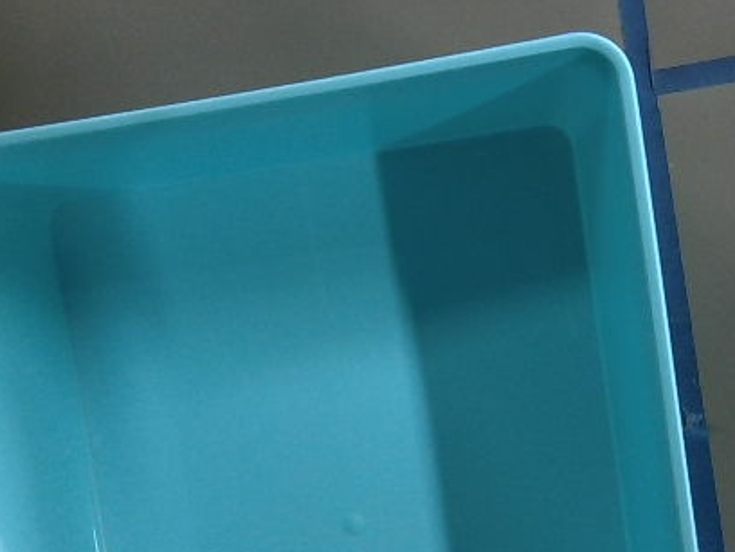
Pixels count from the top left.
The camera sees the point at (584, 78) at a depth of 25.2 cm.
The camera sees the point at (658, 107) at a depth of 32.2 cm.
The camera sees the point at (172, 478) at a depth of 36.1 cm.
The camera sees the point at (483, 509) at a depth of 33.9 cm.
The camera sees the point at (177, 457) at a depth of 36.0 cm.
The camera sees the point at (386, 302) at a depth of 34.2 cm.
